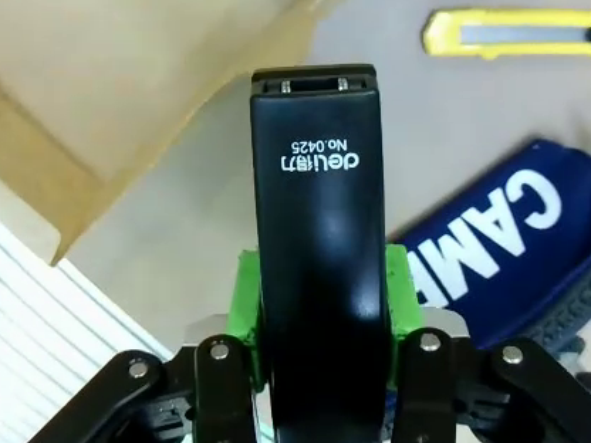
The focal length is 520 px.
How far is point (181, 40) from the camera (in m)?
0.237
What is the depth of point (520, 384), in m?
0.086
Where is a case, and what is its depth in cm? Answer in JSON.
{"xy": [522, 232], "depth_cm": 25.1}
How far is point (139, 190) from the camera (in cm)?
26.0
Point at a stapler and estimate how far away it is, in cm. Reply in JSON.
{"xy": [318, 216], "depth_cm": 10.7}
